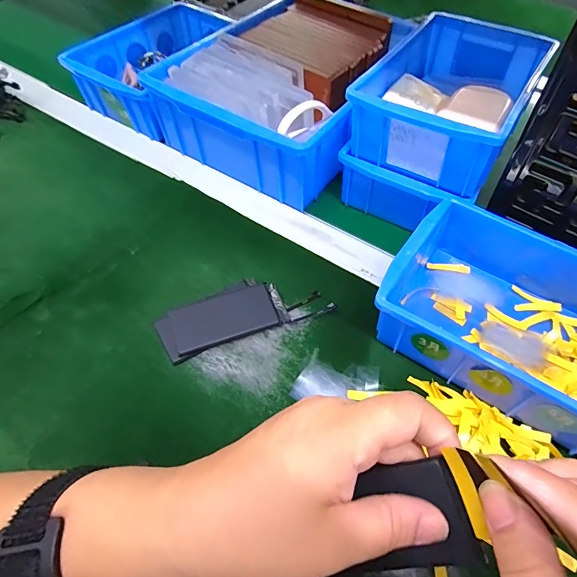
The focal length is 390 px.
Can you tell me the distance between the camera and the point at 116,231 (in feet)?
1.282

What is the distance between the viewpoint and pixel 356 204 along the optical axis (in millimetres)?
403

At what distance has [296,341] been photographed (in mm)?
323

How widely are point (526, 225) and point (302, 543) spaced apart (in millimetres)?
305

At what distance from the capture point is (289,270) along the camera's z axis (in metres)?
0.367

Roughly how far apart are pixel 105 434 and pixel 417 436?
0.746 ft

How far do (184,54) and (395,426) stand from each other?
0.440 m

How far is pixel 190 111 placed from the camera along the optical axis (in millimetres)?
396

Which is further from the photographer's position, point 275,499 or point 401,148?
point 401,148

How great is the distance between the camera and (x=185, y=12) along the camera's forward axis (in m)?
0.555

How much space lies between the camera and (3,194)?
424 mm

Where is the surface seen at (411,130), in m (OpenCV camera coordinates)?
(0.101, -0.128, 0.318)

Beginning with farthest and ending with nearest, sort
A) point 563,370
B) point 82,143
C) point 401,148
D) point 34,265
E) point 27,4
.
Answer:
1. point 27,4
2. point 82,143
3. point 34,265
4. point 401,148
5. point 563,370

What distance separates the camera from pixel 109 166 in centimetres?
46.6

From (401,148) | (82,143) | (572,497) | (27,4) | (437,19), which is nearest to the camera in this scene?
(572,497)

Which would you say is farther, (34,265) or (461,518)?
(34,265)

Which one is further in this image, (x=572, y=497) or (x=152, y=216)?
(x=152, y=216)

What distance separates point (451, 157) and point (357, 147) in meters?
0.087

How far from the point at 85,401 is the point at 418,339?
0.816 feet

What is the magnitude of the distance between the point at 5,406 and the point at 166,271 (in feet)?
0.501

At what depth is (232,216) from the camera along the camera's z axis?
41.0 centimetres

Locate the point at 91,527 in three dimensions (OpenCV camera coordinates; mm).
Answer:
(-77, 95, 159)

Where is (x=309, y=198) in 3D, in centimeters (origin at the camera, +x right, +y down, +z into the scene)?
(2.3, -9.2, 40.8)
